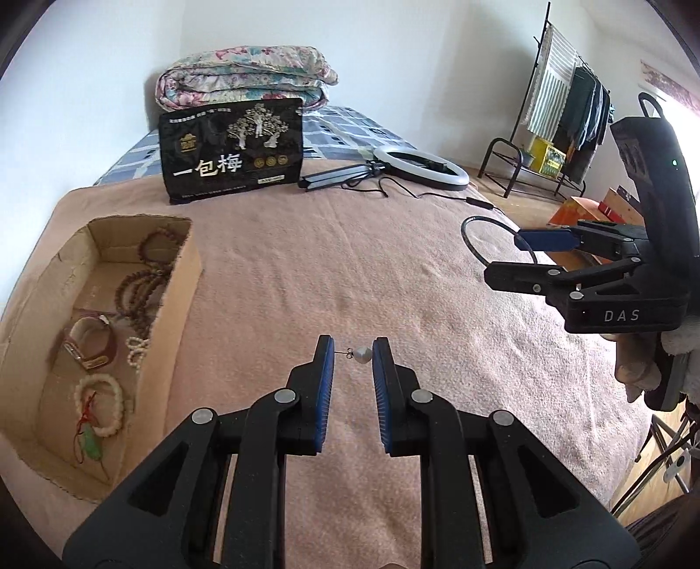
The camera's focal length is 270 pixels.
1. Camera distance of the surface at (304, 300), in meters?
The camera is 0.264m from the surface at (304, 300).
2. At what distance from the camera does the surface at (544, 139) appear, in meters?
Roughly 1.535m.
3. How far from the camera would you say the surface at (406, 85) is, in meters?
Its depth is about 1.423m.
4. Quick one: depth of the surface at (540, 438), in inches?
7.0in from the camera.
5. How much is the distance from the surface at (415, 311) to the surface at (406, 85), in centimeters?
Straight line: 174.5cm.
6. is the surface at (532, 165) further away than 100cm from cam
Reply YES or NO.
YES
